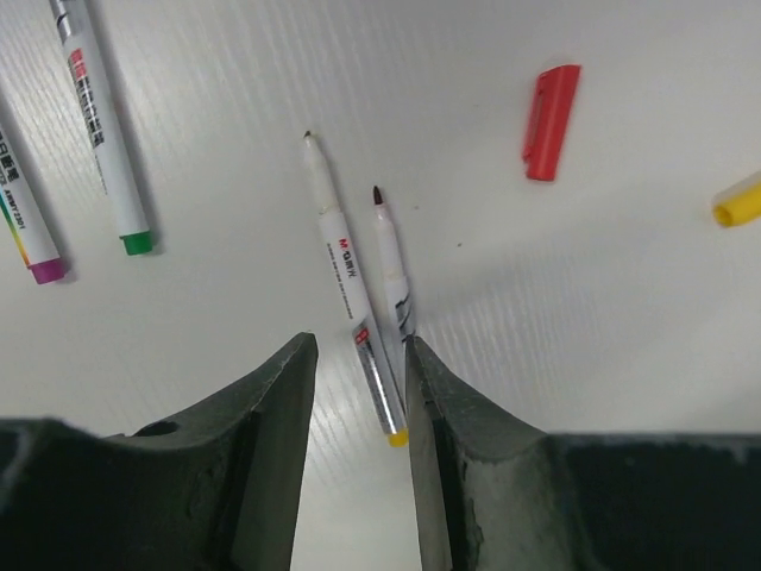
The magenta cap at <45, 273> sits 165 millimeters from the camera.
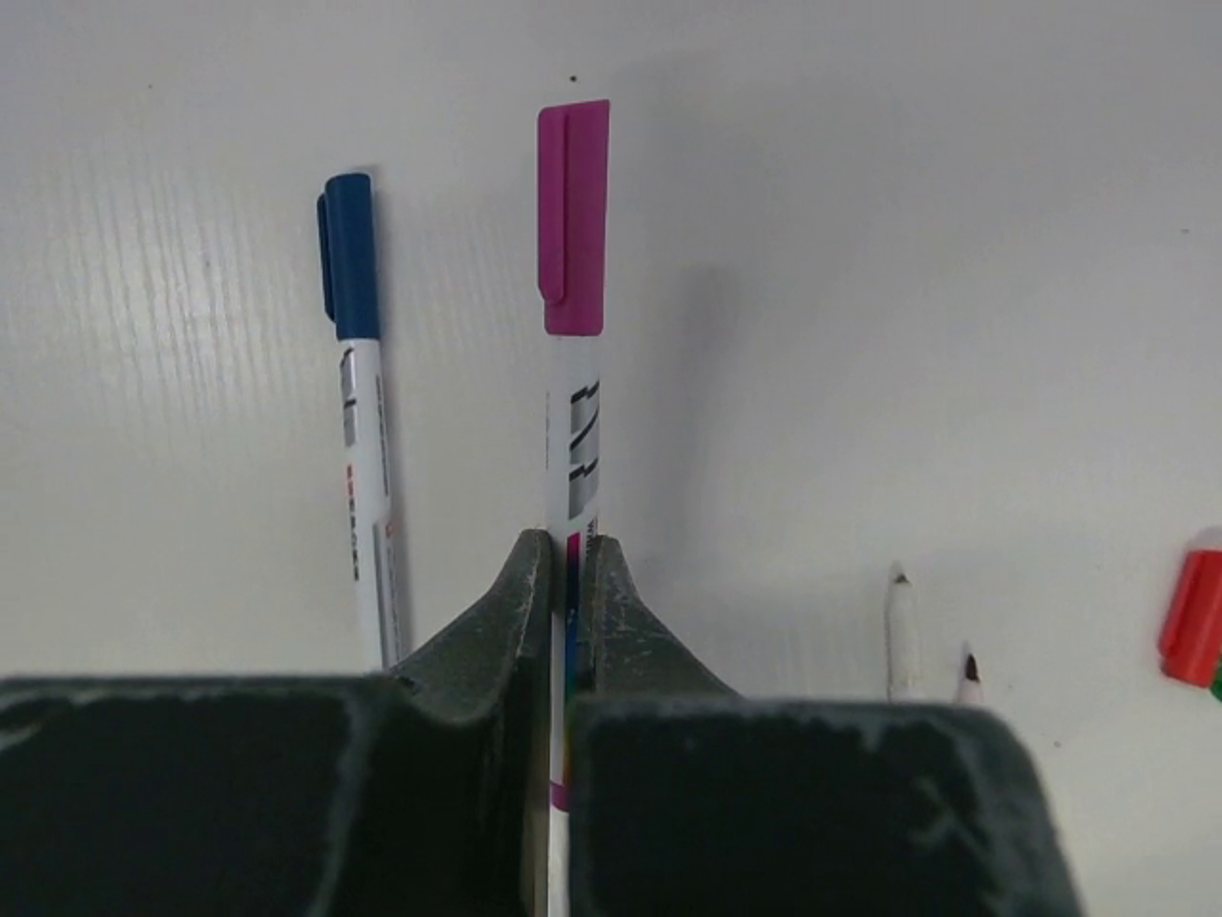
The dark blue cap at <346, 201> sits 188 millimeters from the camera.
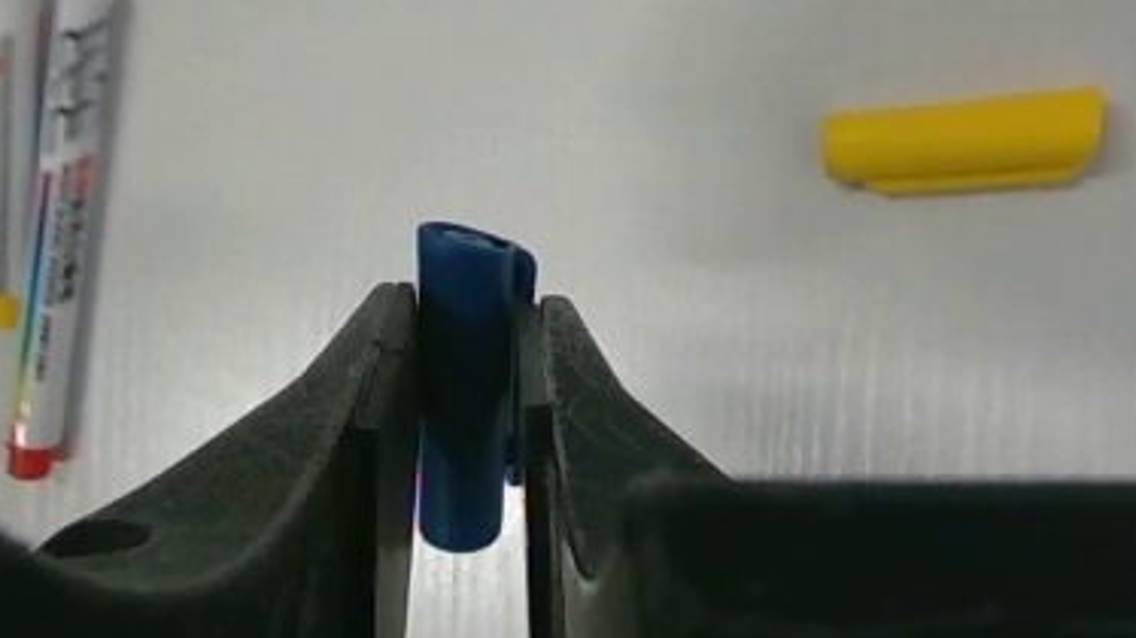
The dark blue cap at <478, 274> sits 143 millimeters from the camera.
